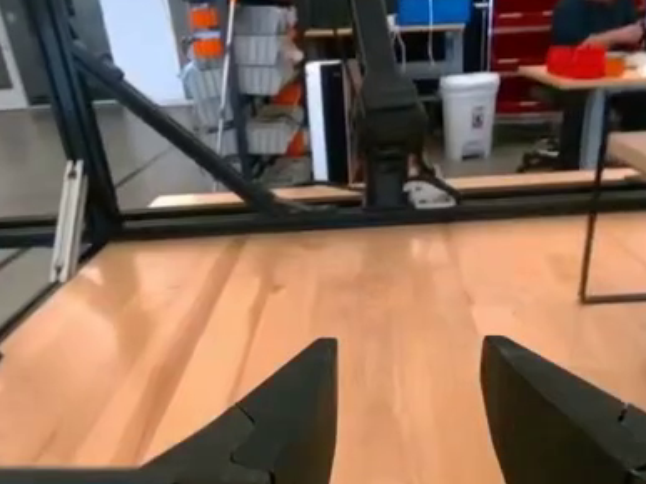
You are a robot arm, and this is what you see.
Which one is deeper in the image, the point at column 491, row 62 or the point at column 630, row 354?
point at column 491, row 62
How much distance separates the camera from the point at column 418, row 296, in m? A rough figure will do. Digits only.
0.50
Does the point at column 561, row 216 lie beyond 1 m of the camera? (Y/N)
N
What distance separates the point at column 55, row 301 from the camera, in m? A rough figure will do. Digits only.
0.56
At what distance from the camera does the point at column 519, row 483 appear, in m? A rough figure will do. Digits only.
0.08
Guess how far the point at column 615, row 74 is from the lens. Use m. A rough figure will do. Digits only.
2.49
